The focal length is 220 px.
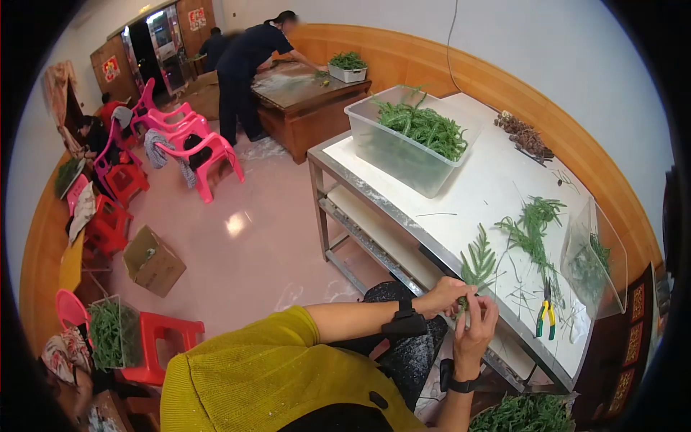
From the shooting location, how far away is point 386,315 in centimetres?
33.7

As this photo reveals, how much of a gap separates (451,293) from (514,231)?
0.888ft

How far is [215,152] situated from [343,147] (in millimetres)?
1142

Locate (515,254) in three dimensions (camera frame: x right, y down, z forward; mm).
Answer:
(421, 82, 411)

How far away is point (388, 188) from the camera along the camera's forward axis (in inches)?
20.46

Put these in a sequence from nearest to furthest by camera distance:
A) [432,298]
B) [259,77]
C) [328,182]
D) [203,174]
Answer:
1. [432,298]
2. [328,182]
3. [203,174]
4. [259,77]

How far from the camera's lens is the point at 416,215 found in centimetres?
47.8

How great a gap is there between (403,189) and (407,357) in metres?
0.417

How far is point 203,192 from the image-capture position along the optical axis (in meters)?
1.408

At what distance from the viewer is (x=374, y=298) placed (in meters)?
0.527

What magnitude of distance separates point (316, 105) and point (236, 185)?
867 mm

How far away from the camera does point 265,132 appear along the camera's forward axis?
6.250 ft

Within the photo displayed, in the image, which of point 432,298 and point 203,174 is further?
point 203,174

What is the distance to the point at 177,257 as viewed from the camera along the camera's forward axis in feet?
3.636

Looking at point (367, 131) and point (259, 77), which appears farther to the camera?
point (259, 77)

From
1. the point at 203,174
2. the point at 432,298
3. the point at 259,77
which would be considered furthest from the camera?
the point at 259,77

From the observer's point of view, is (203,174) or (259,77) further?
(259,77)

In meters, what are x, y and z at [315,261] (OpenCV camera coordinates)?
(-0.157, 0.230, 1.260)

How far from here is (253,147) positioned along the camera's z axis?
6.092 ft

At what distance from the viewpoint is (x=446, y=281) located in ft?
1.212

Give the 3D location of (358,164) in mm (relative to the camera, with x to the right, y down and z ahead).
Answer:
(40, -148, 567)

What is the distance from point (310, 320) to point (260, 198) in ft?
4.487

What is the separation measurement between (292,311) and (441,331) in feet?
1.265
